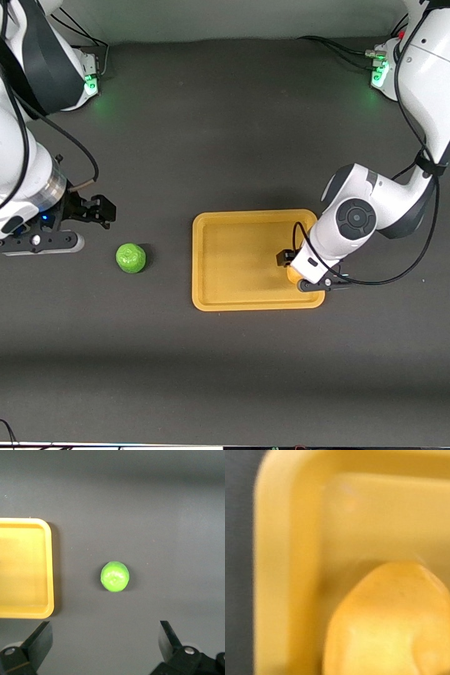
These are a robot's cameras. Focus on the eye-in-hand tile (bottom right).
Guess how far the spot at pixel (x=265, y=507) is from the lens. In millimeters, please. 164 millimeters
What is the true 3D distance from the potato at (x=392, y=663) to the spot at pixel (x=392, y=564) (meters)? 0.048 meters
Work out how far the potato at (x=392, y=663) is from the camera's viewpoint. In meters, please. 0.156 meters
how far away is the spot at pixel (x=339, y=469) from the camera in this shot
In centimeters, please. 17.7 centimeters
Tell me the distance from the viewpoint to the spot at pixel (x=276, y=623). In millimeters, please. 178 millimeters
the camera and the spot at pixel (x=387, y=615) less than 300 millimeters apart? Yes
